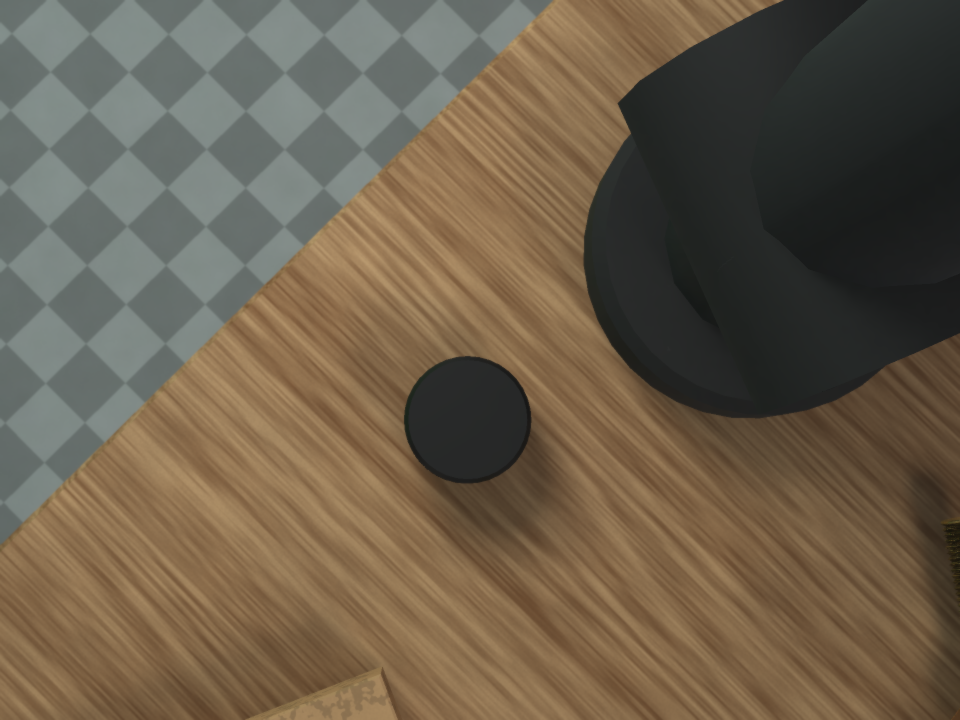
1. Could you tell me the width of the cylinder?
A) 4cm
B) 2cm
A) 4cm
